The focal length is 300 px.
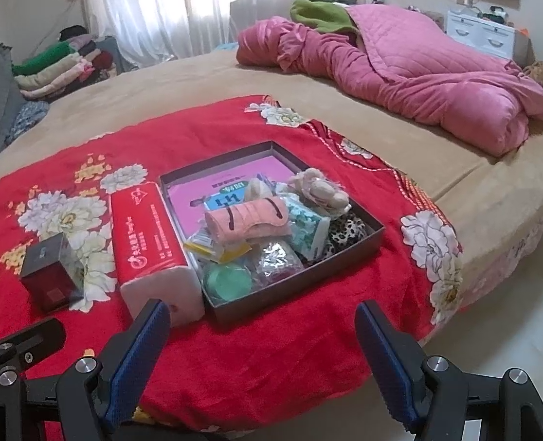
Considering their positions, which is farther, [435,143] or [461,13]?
[461,13]

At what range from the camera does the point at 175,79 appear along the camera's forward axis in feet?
4.033

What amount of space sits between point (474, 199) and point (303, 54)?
859mm

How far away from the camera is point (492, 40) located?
4.142 feet

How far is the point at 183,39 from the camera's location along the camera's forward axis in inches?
93.97

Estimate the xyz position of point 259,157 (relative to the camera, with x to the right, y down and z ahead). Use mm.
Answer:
(-22, -119, 558)

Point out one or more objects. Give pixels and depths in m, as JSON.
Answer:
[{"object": "shallow dark tray", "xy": [373, 231], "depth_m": 0.372}, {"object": "rolled pink cloth", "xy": [247, 221], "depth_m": 0.306}]

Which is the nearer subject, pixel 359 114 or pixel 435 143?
pixel 435 143

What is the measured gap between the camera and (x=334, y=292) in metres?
0.323

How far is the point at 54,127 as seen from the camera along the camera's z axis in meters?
0.973

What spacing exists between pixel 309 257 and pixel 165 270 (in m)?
0.159

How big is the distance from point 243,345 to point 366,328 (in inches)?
8.15

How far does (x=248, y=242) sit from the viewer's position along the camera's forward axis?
0.312 metres

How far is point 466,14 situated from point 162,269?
2.323m

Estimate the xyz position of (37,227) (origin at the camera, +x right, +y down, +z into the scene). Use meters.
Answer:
(-0.478, 0.014, 0.477)

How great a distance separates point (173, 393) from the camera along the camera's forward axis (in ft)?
0.796

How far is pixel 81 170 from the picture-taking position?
61.0cm

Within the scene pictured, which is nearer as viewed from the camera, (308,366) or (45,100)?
(308,366)
